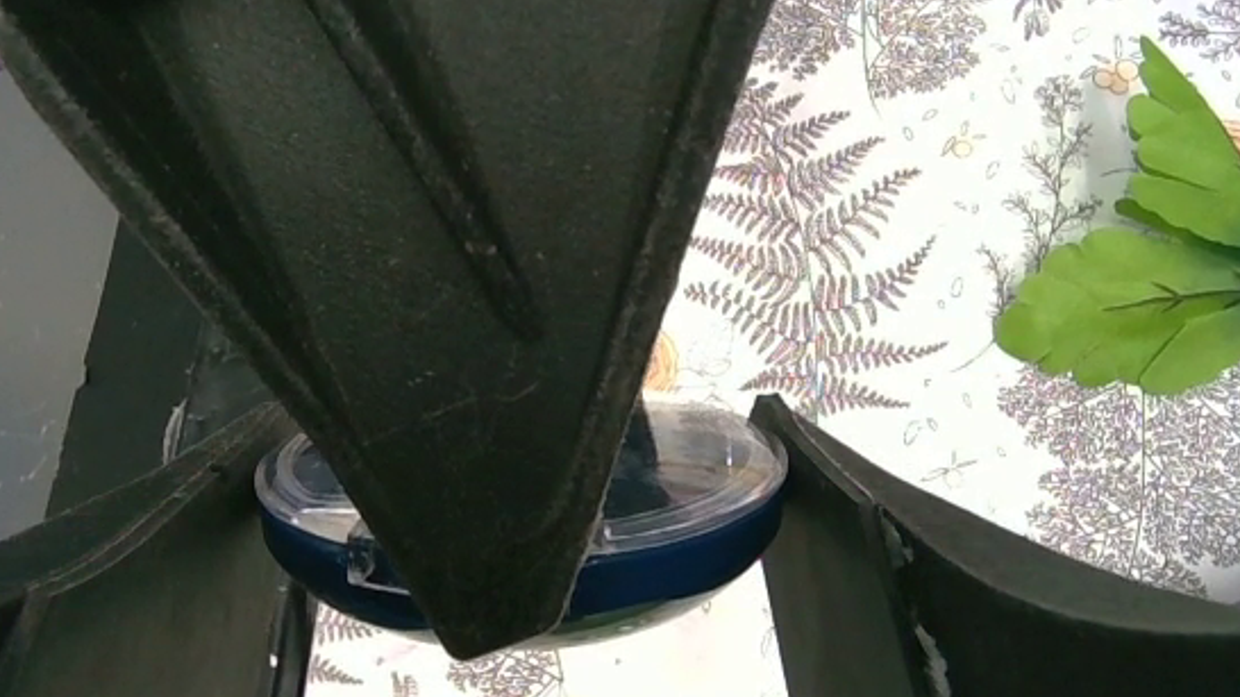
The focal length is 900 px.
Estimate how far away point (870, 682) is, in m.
0.09
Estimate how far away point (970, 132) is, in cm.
35.5
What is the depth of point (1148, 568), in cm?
29.7
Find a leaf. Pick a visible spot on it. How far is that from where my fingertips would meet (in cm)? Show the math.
Where the fingertips would meet: at (526, 424), depth ≈ 14.9 cm
Leaf: at (1157, 312), depth ≈ 31.2 cm
Ahead = object depth − fingertip depth = 31.2 − 14.9 = 16.3 cm
Right of the fingertips ≈ 22.2 cm
Down from the fingertips ≈ -1.8 cm
Distance = √(ahead² + right² + down²) = √(16.3² + 22.2² + (-1.8)²) = 27.6 cm
